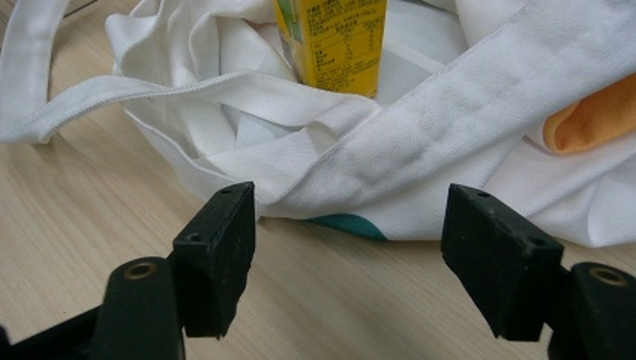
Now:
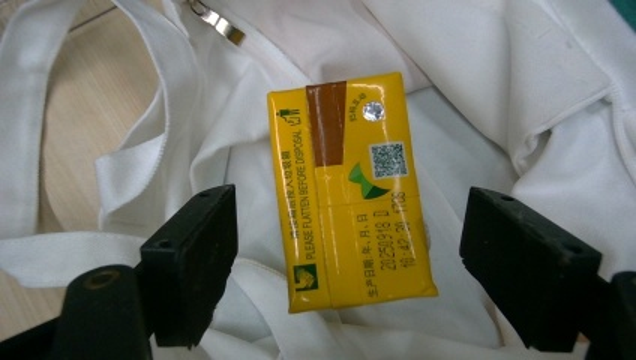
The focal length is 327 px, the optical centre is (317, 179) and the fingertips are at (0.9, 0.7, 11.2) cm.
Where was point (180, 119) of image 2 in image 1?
out of view
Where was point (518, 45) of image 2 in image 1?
out of view
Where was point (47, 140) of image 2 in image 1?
[53, 88]
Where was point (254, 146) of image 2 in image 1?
[240, 26]
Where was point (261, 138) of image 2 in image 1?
[245, 12]
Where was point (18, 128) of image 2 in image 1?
[28, 78]
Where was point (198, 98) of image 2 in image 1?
out of view
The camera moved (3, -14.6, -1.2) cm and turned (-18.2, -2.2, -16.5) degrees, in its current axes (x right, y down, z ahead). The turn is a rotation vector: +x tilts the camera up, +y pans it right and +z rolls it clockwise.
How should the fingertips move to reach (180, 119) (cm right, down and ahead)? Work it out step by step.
Match in image 1: out of view, so can't triangulate
Estimated depth ~ 14.6 cm
Right of the camera = (x - centre x) * depth / focal length = (180 - 317) * 14.6 / 327 = -6.1 cm
Down from the camera = (y - centre y) * depth / focal length = (119 - 179) * 14.6 / 327 = -2.7 cm
From the fingertips = (right, down, depth) - fingertips = (-6.1, -2.7, 14.6) - (0.9, 0.7, 11.2) = (-7.0, -3.4, 3.4) cm
Between the fingers? no
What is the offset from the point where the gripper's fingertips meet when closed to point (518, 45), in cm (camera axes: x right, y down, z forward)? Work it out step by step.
Match in image 1: out of view, so can't triangulate
Estimated depth ~ 16.3 cm
Right of the camera = (x - centre x) * depth / focal length = (518 - 317) * 16.3 / 327 = 10.0 cm
Down from the camera = (y - centre y) * depth / focal length = (45 - 179) * 16.3 / 327 = -6.7 cm
From the fingertips = (right, down, depth) - fingertips = (10.0, -6.7, 16.3) - (0.9, 0.7, 11.2) = (9.1, -7.4, 5.1) cm
Between the fingers? no
